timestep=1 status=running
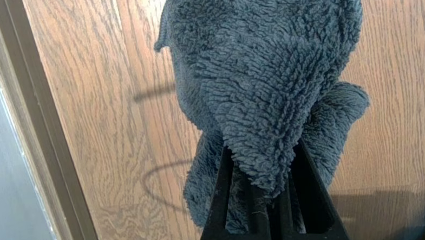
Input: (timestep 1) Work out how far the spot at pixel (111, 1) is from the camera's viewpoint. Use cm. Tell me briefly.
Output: 45.3 centimetres, roughly.
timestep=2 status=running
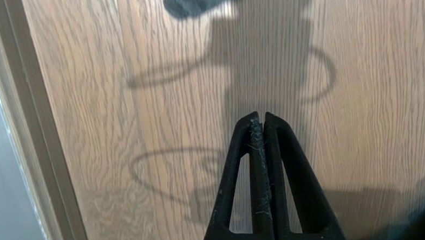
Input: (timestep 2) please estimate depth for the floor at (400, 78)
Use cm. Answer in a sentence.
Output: The depth is 46.2 centimetres.
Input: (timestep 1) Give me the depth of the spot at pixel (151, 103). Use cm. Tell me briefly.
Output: Looks like 49.7 centimetres.
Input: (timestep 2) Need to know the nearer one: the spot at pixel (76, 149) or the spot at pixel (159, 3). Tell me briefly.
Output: Closer: the spot at pixel (159, 3)
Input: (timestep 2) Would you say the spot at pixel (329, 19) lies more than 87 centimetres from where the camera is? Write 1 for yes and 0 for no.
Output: 0
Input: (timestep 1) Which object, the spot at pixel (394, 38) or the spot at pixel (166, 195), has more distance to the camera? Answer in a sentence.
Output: I think the spot at pixel (166, 195).
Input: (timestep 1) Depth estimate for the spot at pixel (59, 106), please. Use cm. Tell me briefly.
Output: Approximately 50.6 centimetres.
